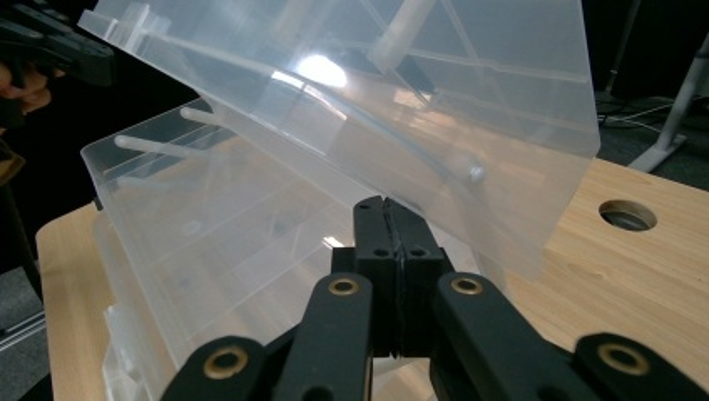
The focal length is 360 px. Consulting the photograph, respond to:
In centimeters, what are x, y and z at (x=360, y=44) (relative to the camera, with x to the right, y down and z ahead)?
(0.2, -4.5, 10.4)

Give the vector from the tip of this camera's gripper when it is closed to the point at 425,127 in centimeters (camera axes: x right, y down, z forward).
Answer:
(1.5, -3.1, 0.8)

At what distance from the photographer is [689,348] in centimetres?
26.6

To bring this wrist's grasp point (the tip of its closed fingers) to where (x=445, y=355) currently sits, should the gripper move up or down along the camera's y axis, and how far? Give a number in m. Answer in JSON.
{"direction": "down", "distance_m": 0.024}

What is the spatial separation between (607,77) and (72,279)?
7.323 feet

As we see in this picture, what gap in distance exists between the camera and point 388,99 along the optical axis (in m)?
0.110

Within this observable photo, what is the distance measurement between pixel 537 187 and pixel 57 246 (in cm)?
57.1

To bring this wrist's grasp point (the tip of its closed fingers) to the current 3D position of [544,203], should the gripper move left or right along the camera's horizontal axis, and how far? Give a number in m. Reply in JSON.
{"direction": "right", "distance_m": 0.086}

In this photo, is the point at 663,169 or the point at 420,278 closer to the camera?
the point at 420,278

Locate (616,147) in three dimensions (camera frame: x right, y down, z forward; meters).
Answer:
(1.113, -0.224, 1.531)

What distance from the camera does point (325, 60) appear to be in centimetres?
10.3

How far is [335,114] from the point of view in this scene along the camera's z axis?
97 millimetres

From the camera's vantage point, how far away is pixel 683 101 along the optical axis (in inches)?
51.28

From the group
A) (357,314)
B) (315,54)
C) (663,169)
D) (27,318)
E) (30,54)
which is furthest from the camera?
(663,169)

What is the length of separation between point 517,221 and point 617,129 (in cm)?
187.0

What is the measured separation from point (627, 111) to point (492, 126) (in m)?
2.050

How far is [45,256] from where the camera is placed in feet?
1.521

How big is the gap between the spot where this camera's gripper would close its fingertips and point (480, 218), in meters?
0.042

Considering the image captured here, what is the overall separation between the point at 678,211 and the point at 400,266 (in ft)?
1.407

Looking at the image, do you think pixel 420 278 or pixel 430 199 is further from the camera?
pixel 430 199

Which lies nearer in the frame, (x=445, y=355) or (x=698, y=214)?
(x=445, y=355)

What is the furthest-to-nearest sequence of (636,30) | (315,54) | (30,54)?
(636,30) > (30,54) > (315,54)

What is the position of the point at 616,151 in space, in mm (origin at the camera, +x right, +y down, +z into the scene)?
(1104, -208, 1517)

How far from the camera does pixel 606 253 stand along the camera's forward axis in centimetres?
34.1

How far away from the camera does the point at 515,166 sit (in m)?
0.166

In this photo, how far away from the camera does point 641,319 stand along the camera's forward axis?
28.7cm

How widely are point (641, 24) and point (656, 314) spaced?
1880 millimetres
